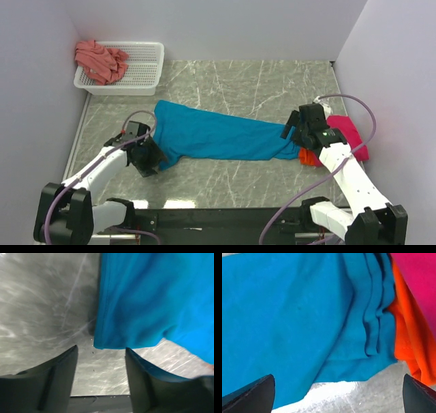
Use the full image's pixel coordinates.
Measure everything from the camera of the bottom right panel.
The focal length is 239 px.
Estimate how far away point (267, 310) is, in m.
0.255
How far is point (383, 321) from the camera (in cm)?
22.8
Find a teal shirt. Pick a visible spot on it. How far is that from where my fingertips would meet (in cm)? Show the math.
Where the fingertips would meet: pixel (337, 381), depth ≈ 14.9 cm
Teal shirt: pixel (256, 318), depth ≈ 26.0 cm
Ahead = object depth - fingertip depth = 26.0 - 14.9 = 11.1 cm
Right of the fingertips ≈ -9.2 cm
Down from the fingertips ≈ -5.6 cm
Distance = √(ahead² + right² + down²) = √(11.1² + (-9.2)² + (-5.6)²) = 15.5 cm
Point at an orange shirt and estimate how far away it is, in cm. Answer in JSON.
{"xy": [414, 347], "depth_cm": 21.0}
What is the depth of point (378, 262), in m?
0.207
